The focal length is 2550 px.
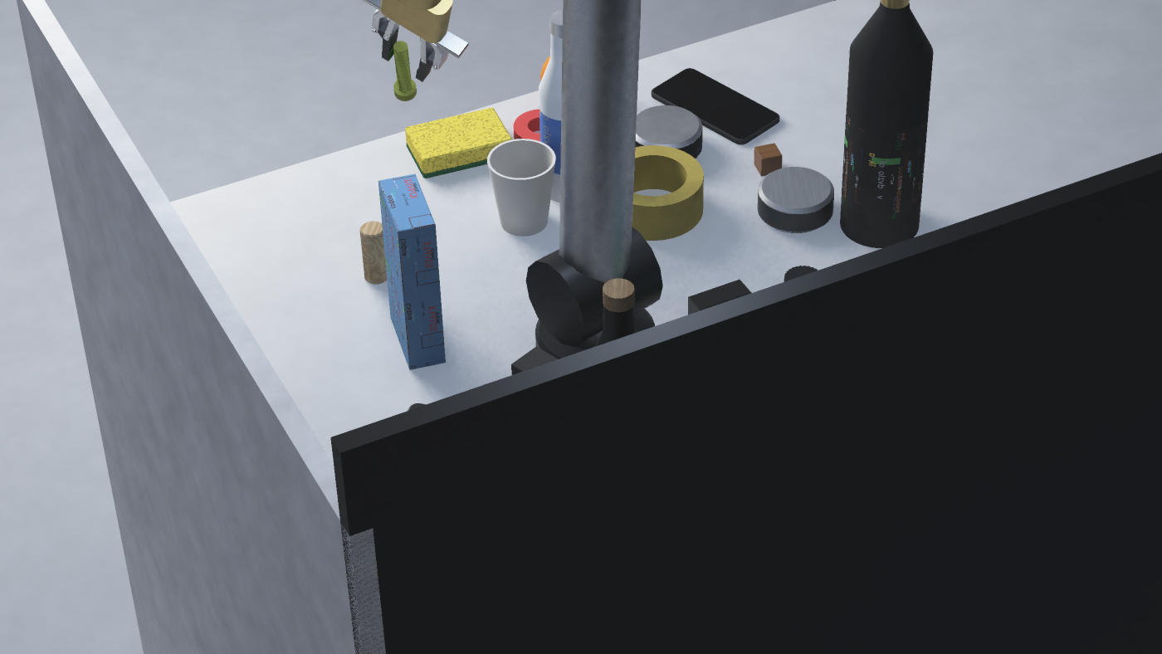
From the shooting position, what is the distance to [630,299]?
2411mm

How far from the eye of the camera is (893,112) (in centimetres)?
270.3

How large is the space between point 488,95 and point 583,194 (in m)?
1.79

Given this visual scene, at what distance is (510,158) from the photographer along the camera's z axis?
112.22 inches

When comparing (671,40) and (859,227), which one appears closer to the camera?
(859,227)

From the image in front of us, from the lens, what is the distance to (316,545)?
216.5cm

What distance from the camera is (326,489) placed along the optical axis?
6.835 feet

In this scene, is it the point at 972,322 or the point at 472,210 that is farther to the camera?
the point at 472,210

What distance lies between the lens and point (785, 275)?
108.28 inches

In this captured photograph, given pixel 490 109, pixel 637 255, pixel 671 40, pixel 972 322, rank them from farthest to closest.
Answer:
pixel 671 40 > pixel 490 109 > pixel 637 255 > pixel 972 322

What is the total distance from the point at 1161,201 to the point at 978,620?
49.0 cm

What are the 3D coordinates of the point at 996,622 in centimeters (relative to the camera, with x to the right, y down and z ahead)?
(41.2, 29.2, 253.2)

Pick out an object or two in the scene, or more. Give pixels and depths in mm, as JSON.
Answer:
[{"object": "sponge", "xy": [455, 142], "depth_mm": 2943}, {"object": "cylinder", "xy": [373, 252], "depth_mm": 2762}]

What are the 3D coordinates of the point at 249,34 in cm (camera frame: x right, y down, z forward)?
(-57.5, -50.7, 442.8)

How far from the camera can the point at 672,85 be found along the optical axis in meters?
3.06

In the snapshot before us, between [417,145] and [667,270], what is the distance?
347 millimetres

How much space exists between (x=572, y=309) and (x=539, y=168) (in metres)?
0.31

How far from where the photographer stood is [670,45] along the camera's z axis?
14.356 feet
